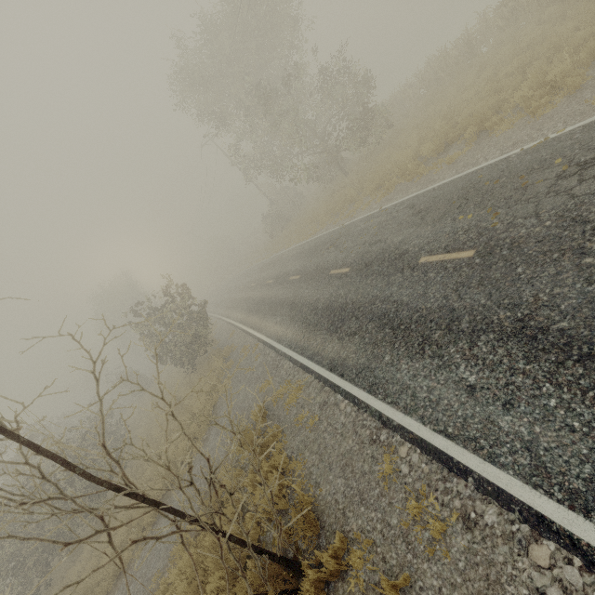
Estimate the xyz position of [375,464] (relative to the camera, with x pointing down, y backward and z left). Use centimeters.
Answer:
(284, -506, -132)

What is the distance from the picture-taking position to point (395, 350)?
6.16 m

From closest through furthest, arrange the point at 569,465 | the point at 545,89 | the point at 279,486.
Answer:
the point at 569,465
the point at 279,486
the point at 545,89

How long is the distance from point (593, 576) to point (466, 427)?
1.66 m

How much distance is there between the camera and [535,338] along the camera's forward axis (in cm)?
405

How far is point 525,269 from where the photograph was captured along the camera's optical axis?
4.88 meters

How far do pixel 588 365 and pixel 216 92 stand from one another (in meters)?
21.9

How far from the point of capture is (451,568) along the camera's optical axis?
11.2 ft

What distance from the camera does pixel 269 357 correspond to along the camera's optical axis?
1215 centimetres

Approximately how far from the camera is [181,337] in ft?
63.2

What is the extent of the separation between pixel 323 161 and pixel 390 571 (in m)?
26.4

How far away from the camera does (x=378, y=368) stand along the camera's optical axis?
20.5 ft

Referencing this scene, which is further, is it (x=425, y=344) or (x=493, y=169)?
(x=493, y=169)

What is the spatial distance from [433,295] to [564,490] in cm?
385

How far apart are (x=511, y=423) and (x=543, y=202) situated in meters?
4.28

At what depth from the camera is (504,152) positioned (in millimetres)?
8203

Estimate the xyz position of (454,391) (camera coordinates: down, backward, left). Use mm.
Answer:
(1442, -4547, -2394)

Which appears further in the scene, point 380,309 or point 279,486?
point 380,309

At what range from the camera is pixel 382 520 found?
4359mm

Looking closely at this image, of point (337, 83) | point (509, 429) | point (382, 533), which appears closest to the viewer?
point (509, 429)

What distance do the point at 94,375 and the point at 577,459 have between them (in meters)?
5.69

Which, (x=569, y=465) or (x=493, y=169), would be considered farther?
(x=493, y=169)

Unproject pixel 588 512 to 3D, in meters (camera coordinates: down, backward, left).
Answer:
(1.99, -2.75, -2.70)
